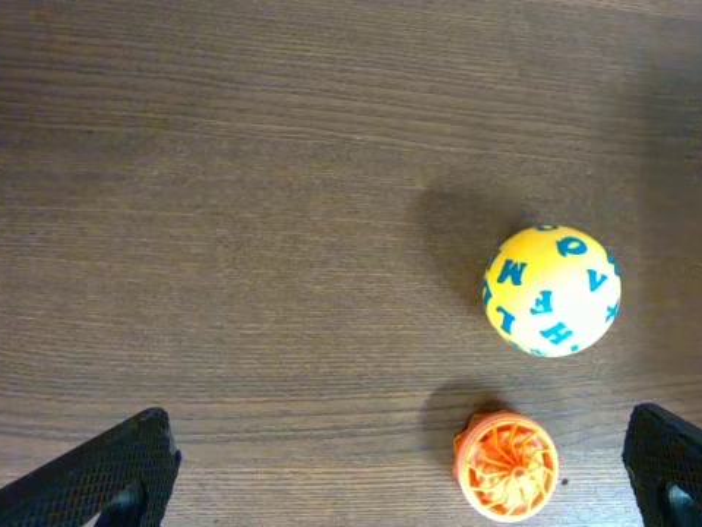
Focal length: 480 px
Input: If a rail moved the gripper sideways until it reached the yellow ball, would it carry the gripper right or left in the camera image?
Output: right
Input: The toy lands on which side, left or right, if the image is flipped top-to-bottom?
Output: right
Input: Suppose the toy gets flicked horizontally so it leaves the picture as soon as possible. Does it go right or left?
Output: right
